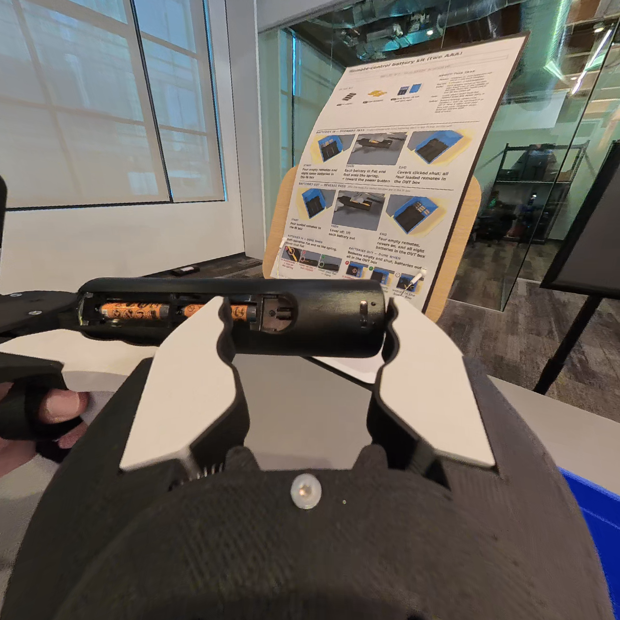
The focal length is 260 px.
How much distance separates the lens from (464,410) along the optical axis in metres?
0.070

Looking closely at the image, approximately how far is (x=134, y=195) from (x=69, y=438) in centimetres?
314.3

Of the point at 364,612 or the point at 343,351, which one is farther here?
the point at 343,351

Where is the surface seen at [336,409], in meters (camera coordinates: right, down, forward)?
(0.042, 0.156, 0.408)

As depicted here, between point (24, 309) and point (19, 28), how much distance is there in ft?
10.156

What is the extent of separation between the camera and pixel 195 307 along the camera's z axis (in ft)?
0.460

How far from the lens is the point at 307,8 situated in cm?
237.2

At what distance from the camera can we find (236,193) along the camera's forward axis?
344.5 centimetres

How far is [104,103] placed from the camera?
223.0 cm

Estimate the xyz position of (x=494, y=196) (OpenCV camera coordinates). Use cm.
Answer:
(321.2, -196.6, 451.9)

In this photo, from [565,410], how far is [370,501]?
0.560m

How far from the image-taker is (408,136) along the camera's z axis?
38.6cm

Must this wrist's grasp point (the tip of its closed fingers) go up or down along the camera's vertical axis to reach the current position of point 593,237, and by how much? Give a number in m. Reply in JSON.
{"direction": "up", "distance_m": 0.155}

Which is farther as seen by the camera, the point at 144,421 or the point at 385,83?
the point at 385,83

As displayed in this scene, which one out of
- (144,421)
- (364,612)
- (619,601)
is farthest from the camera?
(619,601)

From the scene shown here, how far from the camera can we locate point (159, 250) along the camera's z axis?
2845 millimetres

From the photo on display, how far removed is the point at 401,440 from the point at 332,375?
1.382 ft

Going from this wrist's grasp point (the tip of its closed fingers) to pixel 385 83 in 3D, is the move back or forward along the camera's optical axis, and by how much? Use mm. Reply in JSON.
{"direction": "forward", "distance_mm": 290}

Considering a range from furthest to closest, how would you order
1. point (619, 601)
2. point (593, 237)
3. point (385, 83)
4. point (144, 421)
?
point (593, 237) → point (385, 83) → point (619, 601) → point (144, 421)

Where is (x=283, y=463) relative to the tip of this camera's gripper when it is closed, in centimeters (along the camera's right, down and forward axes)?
(-3.3, 20.0, 18.3)

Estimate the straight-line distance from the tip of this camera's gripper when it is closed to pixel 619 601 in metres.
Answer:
0.377

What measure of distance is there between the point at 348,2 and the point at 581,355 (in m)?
3.348

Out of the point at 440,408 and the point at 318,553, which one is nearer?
the point at 318,553

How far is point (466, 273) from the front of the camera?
11.212ft

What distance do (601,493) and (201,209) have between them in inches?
139.67

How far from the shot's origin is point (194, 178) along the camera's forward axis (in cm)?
301.7

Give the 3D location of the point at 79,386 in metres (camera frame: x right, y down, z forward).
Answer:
(-0.113, 0.037, 0.128)
